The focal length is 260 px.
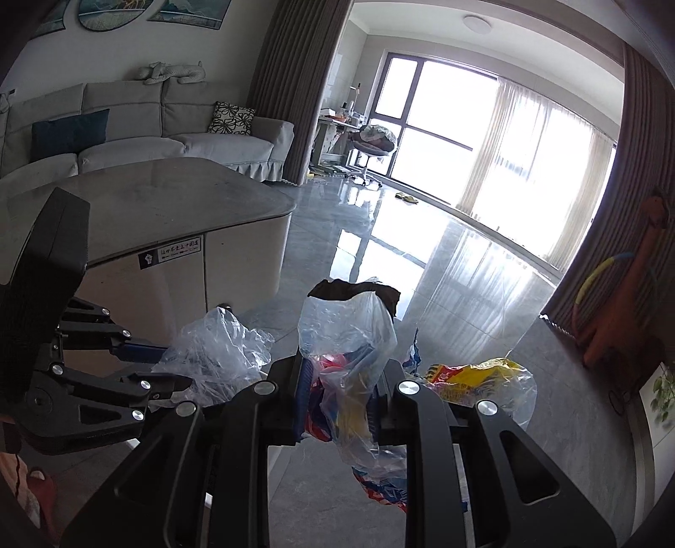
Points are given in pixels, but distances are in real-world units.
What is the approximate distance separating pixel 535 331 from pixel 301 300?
1363 mm

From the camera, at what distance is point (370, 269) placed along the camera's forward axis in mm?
1337

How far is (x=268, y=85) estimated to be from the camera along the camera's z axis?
2.014 m

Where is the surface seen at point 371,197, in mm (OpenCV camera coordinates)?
(372, -876, 2722)

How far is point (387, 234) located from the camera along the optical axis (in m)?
1.841

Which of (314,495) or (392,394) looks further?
(314,495)

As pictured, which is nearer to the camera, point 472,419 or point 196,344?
point 472,419

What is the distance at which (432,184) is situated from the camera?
11.122 ft

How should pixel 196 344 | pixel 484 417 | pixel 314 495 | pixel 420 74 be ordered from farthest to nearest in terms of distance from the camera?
pixel 420 74
pixel 314 495
pixel 196 344
pixel 484 417

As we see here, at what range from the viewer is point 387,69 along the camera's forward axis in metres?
3.018

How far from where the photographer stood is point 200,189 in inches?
20.86

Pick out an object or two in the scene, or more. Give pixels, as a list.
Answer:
- yellow packet [477, 375]
- sofa [127, 139]

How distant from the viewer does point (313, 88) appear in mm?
1818

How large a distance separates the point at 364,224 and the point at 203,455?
74.95 inches

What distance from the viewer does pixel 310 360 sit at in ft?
0.327

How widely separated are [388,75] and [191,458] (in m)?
4.463

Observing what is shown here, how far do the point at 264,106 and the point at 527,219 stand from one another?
3399 mm

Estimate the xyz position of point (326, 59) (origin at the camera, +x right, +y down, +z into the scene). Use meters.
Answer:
(-0.091, -1.878, 1.644)
